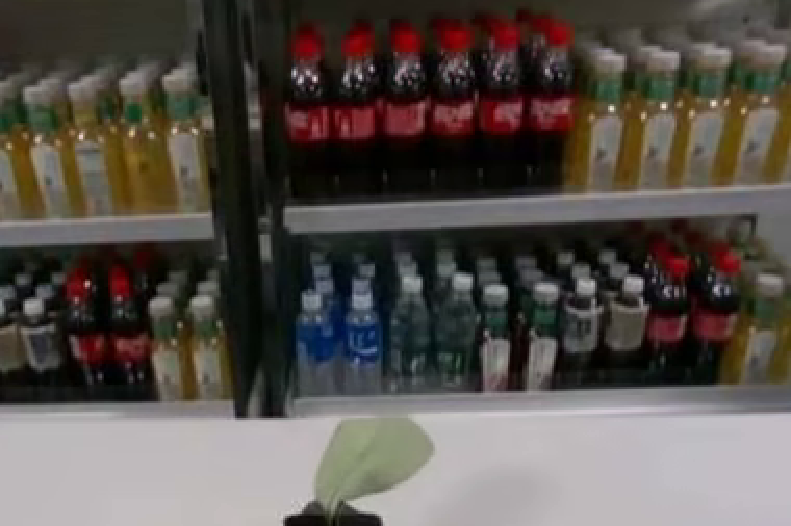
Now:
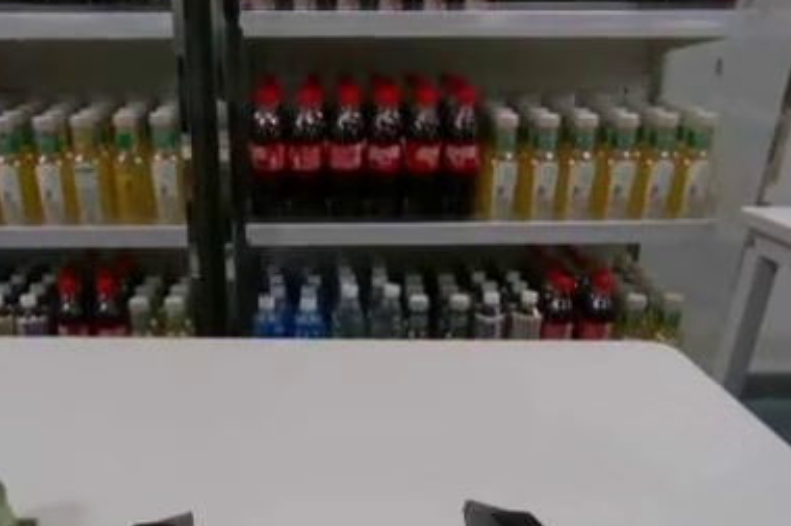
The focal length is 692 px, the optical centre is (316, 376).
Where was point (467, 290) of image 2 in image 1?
[553, 276]
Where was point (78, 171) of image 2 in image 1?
[81, 152]
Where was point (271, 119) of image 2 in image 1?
[312, 76]
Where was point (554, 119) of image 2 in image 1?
[671, 59]
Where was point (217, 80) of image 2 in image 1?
[243, 31]
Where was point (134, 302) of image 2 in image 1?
[155, 305]
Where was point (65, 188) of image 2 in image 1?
[67, 173]
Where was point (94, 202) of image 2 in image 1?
[103, 189]
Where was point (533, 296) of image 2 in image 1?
[639, 283]
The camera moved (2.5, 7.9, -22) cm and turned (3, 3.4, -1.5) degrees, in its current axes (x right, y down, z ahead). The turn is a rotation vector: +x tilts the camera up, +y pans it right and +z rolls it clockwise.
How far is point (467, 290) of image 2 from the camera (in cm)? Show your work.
Same point in image 1: (553, 276)
Lens distortion: small
Without the rotation = (553, 276) rotated by (-3, -3.4, 1.5) degrees = (509, 320)
Shift in x = 509 − 467 = 42 px
Pixels from centre = 509 − 316 = 193 px
Depth = (focal length × move right − pixels from centre × move ahead) / shift = (692 × 2.5 − 193 × (-22)) / 42 = (1730 − (-4246)) / 42 = 5976 / 42 = 142.3 cm
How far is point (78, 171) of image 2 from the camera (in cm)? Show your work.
Same point in image 1: (81, 152)
Lens distortion: small
Without the rotation = (81, 152) rotated by (-3, -3.4, 1.5) degrees = (44, 180)
Shift in x = 44 − 78 = -34 px
Pixels from centre = 44 − 316 = -272 px
Depth = (focal length × move right − pixels from centre × move ahead) / shift = (692 × 2.5 − (-272) × (-22)) / (-34) = (1730 − 5984) / (-34) = -4254 / (-34) = 125.1 cm
